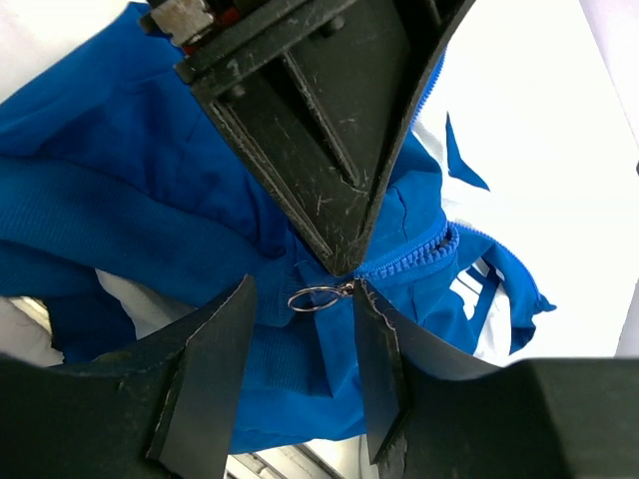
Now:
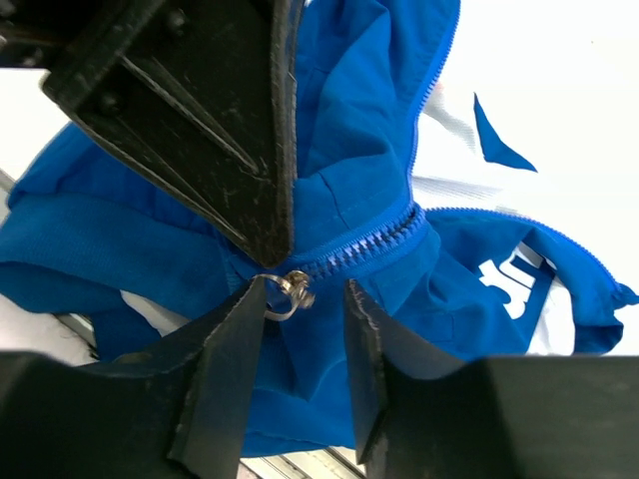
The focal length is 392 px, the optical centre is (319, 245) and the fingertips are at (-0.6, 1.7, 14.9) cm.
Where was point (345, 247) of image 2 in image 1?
[402, 258]
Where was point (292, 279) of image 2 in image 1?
[344, 287]
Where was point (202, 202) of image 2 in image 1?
[297, 207]
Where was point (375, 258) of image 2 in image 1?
[419, 268]
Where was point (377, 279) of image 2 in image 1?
[416, 287]
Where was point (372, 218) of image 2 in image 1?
[424, 231]
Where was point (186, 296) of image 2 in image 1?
[195, 286]
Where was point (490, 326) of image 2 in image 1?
[452, 327]
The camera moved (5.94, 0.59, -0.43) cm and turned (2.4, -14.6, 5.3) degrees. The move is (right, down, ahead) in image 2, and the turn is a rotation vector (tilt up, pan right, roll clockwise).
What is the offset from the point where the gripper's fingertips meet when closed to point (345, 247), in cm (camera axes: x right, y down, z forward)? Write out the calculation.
Match in image 1: (402, 258)
Lens distortion: small
Corrected for the turn = (402, 258) rotated by (-2.4, 14.6, -5.3) degrees = (517, 263)
Parallax in x = 517 - 345 = 172 px
Pixels from centre = 517 - 319 = 198 px
Depth = (focal length * move right - pixels from centre * move ahead) / parallax = (392 * 5.94 - 198 * (-0.43)) / 172 = (2328.48 - (-85.14)) / 172 = 2413.62 / 172 = 14.0 cm
Right of the camera = (x - centre x) * depth / focal length = (345 - 319) * 14.0 / 392 = 0.9 cm
Down from the camera = (y - centre y) * depth / focal length = (247 - 245) * 14.0 / 392 = 0.1 cm
Offset = (right, down, depth) - fingertips = (0.9, 0.1, 14.0) - (-0.6, 1.7, 14.9) = (1.5, -1.6, -0.9) cm
Between the fingers? maybe
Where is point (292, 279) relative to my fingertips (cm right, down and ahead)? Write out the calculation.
Match in image 1: (344, 287)
Lens distortion: small
Corrected for the turn = (344, 287) rotated by (-2.4, 14.6, -5.3) degrees = (453, 299)
Parallax in x = 453 - 292 = 161 px
Pixels from centre = 453 - 319 = 134 px
Depth = (focal length * move right - pixels from centre * move ahead) / parallax = (392 * 5.94 - 134 * (-0.43)) / 161 = (2328.48 - (-57.62)) / 161 = 2386.1 / 161 = 14.8 cm
Right of the camera = (x - centre x) * depth / focal length = (292 - 319) * 14.8 / 392 = -1.0 cm
Down from the camera = (y - centre y) * depth / focal length = (279 - 245) * 14.8 / 392 = 1.3 cm
Offset = (right, down, depth) - fingertips = (-1.0, 1.3, 14.8) - (-0.6, 1.7, 14.9) = (-0.4, -0.4, -0.1) cm
Between the fingers? yes
